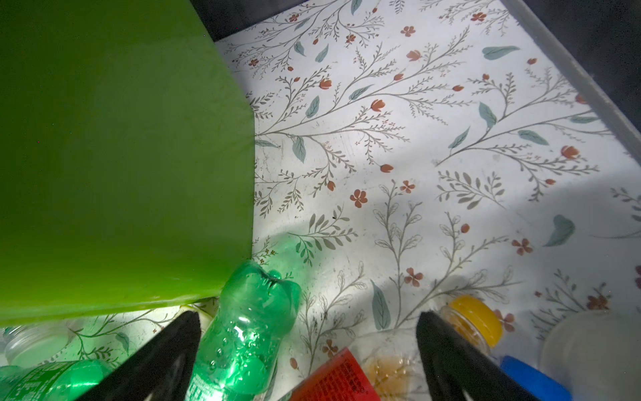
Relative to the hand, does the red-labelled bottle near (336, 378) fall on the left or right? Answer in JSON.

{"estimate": "right"}

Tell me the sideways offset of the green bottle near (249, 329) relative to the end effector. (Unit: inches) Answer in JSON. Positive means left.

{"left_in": 1.5}

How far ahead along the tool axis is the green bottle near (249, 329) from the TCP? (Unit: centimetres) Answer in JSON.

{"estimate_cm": 3.6}

